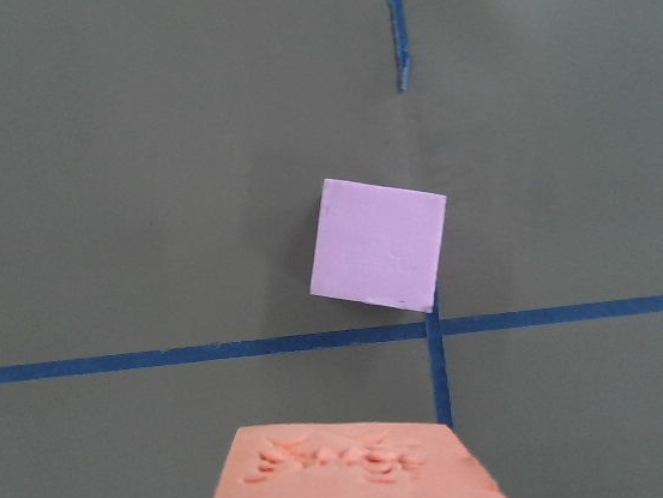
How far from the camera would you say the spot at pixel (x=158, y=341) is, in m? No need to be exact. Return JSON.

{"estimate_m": 0.34}

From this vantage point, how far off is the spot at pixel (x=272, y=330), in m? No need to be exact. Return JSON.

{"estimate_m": 0.34}

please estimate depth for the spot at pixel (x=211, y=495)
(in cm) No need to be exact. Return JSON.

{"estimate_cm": 33}

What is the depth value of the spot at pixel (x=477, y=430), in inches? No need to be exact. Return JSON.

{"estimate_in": 13}

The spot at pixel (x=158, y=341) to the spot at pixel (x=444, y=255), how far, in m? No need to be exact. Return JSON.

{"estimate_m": 0.18}

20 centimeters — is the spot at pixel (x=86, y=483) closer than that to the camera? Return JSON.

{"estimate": false}

